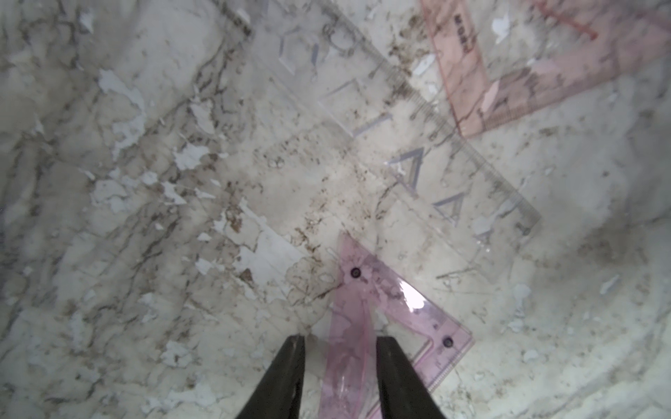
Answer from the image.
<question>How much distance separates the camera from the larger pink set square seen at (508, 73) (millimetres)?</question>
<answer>85 millimetres</answer>
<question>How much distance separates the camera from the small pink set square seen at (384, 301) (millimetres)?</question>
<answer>96 millimetres</answer>
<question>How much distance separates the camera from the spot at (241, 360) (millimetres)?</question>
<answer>99 millimetres</answer>
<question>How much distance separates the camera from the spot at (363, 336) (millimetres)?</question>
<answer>98 millimetres</answer>
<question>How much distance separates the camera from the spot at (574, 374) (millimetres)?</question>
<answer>101 millimetres</answer>
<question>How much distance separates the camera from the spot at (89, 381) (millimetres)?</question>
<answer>100 millimetres</answer>
